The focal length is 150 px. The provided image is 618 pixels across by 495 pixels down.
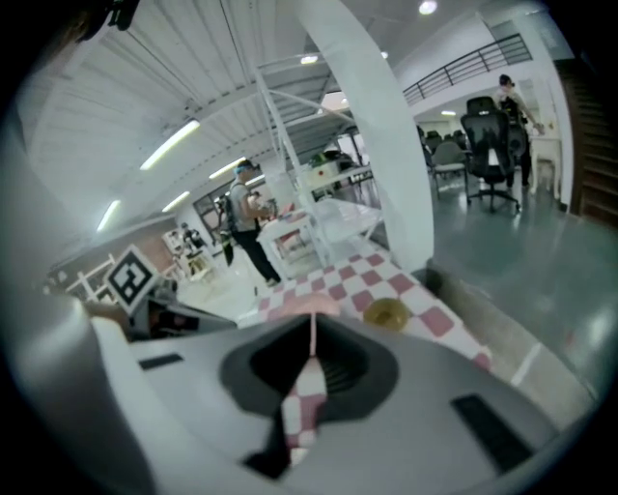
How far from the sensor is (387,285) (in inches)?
18.07

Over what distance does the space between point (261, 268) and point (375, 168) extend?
1.59 m

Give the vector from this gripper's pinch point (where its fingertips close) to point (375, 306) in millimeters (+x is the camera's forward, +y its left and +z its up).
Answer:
(262, -179, -126)

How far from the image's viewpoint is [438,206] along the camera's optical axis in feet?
5.09

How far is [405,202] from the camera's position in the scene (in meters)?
0.74

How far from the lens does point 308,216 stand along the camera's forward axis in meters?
1.47

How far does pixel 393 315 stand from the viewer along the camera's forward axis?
1.142 ft

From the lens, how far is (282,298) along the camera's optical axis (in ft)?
2.03

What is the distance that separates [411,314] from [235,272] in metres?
3.41

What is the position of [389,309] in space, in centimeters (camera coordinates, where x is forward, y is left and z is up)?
(35.9, -21.3, -18.8)

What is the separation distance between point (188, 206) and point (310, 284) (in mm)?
5667

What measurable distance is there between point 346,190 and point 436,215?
435.1cm

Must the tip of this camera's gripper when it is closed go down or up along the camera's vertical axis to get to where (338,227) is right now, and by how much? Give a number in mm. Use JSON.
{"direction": "up", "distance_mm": 187}

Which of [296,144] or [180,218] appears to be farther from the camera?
[180,218]

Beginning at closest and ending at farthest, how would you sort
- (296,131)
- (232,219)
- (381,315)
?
(381,315) → (296,131) → (232,219)

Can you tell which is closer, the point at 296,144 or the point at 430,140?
the point at 296,144

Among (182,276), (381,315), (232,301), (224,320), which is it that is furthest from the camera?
(182,276)

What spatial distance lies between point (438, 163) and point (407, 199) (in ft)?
5.50

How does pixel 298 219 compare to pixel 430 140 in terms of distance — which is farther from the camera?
pixel 430 140

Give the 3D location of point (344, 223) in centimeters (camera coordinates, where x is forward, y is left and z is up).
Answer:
(127.0, -27.3, 17.1)

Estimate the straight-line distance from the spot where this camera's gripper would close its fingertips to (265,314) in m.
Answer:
0.55

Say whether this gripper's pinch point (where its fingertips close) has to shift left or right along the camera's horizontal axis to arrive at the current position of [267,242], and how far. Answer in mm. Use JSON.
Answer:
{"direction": "left", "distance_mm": 469}

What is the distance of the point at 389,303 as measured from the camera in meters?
0.36

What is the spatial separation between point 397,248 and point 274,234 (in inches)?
43.39

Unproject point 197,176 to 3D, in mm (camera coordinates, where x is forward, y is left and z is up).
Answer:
(3352, 3402, 1947)

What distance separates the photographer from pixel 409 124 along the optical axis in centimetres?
57.1

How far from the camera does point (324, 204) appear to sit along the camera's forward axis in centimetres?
232.4
